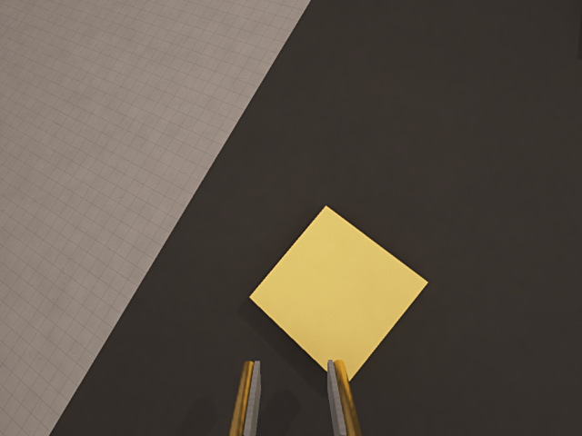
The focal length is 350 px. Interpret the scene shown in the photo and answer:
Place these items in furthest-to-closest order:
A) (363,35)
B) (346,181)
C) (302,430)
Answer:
1. (363,35)
2. (346,181)
3. (302,430)

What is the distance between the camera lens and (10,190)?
1036mm

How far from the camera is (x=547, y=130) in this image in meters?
0.157

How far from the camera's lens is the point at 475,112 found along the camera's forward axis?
0.547 ft

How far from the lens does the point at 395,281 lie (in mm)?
145

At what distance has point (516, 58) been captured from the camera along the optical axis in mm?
170

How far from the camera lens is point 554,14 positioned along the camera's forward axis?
17.1cm

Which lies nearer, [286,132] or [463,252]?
[463,252]

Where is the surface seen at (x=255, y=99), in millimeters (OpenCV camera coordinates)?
(-20, -67, 196)

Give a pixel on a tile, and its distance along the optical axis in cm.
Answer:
(337,292), 14.9 cm

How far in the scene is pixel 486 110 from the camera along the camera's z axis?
0.166 metres

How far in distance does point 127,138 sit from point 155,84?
0.181 metres

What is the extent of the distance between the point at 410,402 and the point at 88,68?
1.306 m

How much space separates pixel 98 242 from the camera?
0.919 m

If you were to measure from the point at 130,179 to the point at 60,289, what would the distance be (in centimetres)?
33.6

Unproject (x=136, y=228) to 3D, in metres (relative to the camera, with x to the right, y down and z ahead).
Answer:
(-0.401, 0.027, 0.905)

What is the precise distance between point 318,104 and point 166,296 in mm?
127

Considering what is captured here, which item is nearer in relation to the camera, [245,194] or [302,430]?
[302,430]
